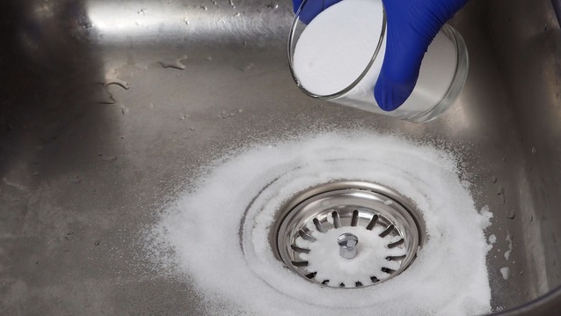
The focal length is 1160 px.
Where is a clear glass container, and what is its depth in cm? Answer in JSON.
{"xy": [361, 85], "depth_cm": 54.6}
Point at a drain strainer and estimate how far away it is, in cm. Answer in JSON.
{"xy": [348, 234], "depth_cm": 63.7}
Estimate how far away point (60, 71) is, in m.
0.733
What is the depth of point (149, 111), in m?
0.712
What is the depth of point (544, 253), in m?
0.597
